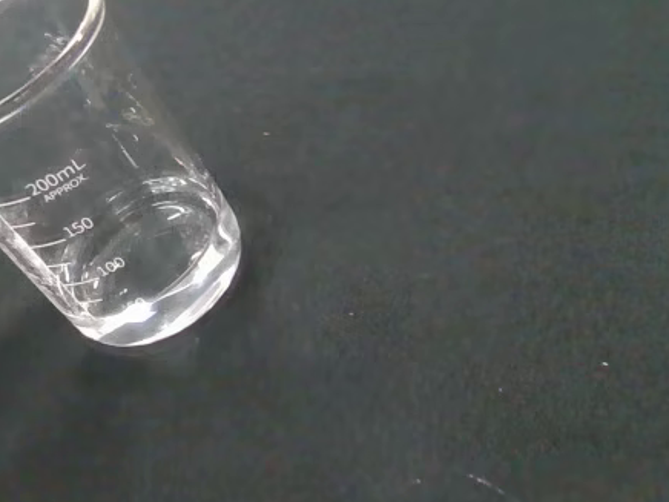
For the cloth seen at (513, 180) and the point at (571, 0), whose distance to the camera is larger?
the point at (571, 0)
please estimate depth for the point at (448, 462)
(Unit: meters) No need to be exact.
0.23 meters
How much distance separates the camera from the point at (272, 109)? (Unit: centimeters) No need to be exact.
35 centimeters
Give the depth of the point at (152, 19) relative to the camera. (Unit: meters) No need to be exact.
0.43 meters
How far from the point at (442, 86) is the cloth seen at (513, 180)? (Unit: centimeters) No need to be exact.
6 centimeters
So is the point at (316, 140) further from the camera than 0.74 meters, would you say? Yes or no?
no
